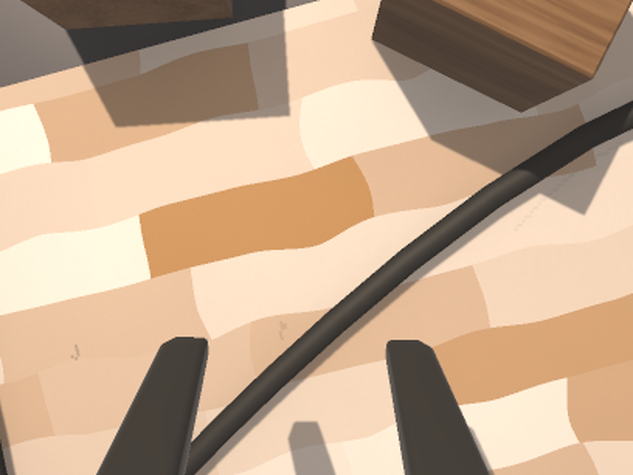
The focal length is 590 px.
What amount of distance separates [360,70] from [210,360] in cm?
7.1

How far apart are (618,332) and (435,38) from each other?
7.5 centimetres

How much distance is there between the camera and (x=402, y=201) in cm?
12.9

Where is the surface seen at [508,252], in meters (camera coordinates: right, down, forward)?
(0.041, 0.003, 0.129)

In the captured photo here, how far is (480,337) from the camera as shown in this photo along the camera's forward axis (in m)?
0.130

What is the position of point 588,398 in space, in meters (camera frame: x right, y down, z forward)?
(0.059, 0.035, 0.131)

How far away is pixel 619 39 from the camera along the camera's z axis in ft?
0.413

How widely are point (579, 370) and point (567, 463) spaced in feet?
0.067

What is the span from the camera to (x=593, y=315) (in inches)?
5.10

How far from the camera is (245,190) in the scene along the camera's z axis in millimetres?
130

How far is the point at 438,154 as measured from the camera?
0.128 m

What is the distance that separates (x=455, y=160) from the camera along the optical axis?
0.128 m

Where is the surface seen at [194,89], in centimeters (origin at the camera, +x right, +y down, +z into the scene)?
(-2.7, -3.2, 12.9)

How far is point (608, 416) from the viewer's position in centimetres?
13.1

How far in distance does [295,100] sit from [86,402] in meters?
0.081

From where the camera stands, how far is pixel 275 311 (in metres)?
0.131
